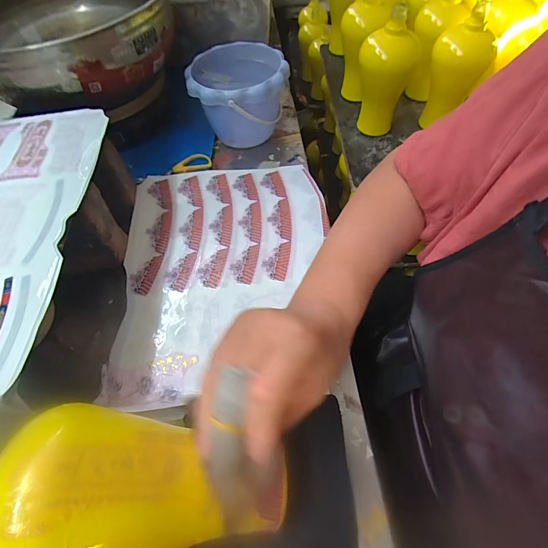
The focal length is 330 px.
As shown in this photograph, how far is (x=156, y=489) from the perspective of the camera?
0.629 ft

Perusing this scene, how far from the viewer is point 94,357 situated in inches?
15.54

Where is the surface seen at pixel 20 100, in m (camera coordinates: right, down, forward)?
(-0.349, -0.239, 0.459)

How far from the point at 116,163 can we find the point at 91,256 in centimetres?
12.7

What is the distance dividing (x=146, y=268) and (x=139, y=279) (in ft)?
0.06

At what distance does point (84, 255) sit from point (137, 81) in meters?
0.26

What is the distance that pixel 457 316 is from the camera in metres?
0.23

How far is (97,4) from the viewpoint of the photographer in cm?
58.0

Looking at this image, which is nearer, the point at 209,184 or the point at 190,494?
the point at 190,494

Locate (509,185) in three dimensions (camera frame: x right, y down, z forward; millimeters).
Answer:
(151, -57, 214)

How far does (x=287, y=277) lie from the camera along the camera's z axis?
0.43 metres

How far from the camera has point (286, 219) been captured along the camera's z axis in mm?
485

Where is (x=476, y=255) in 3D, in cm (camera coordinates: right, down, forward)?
(14.2, -1.3, 23.4)

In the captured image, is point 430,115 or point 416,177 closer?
point 416,177

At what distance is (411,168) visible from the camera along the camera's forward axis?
313mm

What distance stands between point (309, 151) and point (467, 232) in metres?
1.03

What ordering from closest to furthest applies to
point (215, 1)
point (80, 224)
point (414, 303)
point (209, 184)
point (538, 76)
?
point (538, 76)
point (414, 303)
point (80, 224)
point (209, 184)
point (215, 1)

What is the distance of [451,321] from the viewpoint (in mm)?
238

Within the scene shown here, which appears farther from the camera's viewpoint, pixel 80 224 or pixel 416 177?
pixel 80 224

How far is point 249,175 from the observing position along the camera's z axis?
54.1cm

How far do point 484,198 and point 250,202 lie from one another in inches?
13.18

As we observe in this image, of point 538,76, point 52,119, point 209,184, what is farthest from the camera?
point 209,184

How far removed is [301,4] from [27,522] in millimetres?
2536
